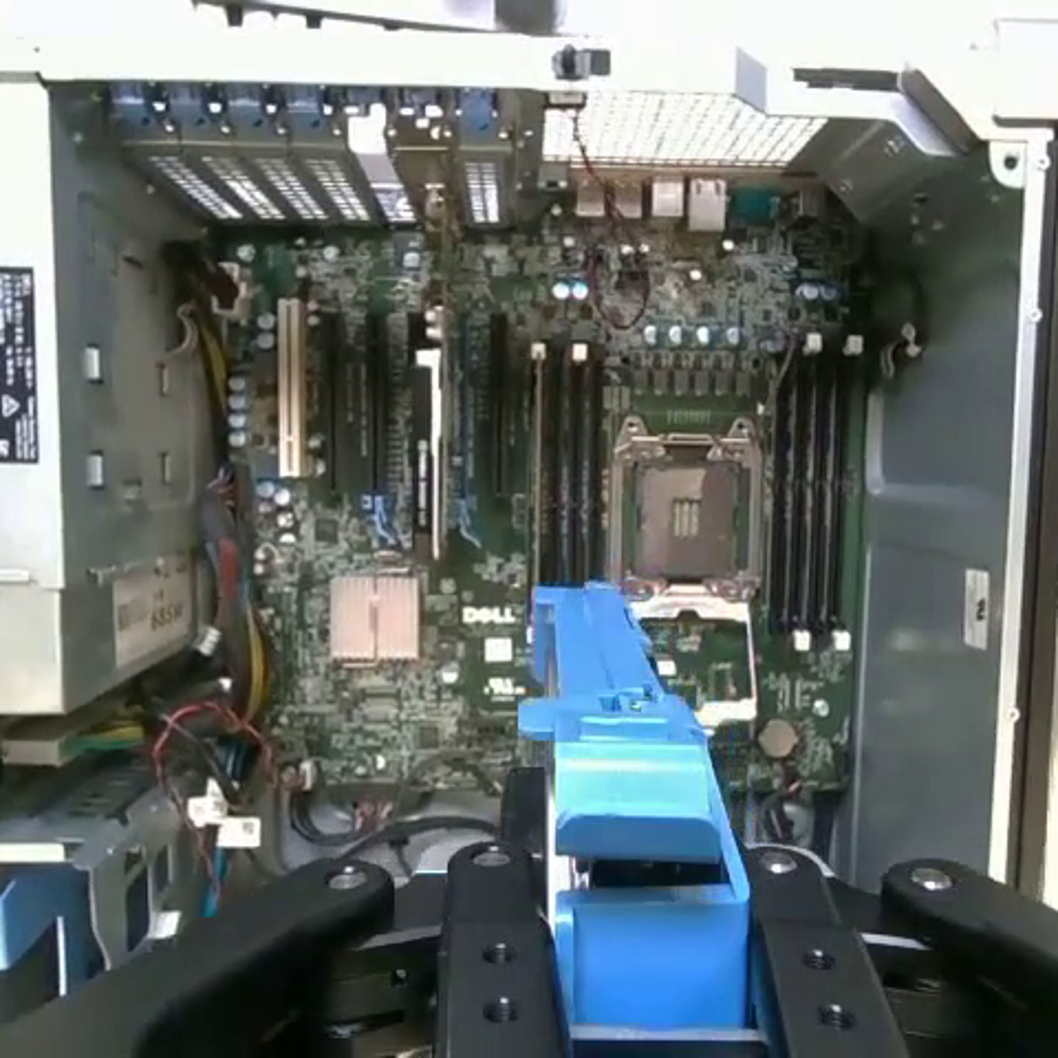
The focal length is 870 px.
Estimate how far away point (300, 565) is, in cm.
43.5
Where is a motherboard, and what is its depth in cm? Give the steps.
Location: (479, 417)
Opposite edges: (254, 517), (860, 492)
Apparent size = √((860 - 254)² + (517 - 492)²) = 607 px
Physical size ≈ 30.7 cm
Distance = focal length · physical size / apparent size = 870 · 30.7 / 607 = 44.0 cm
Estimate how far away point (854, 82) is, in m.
0.299
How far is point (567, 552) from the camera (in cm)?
43.5
